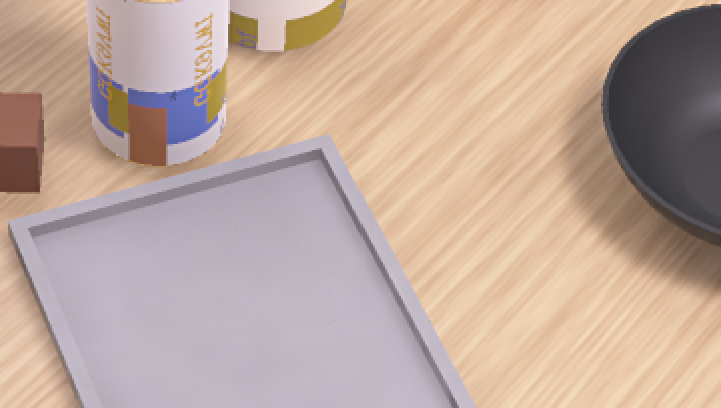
[INFO] distance camera to the block at (3, 143): 1.085 m.
[INFO] the tray at (243, 343) distance to camera: 1.058 m.
[INFO] direct distance the point at (685, 155)–the point at (19, 187): 0.329 m.
[INFO] the point at (155, 65) depth estimate: 1.066 m.
[INFO] the point at (663, 199) depth: 1.120 m.
[INFO] depth to the point at (149, 161): 1.118 m.
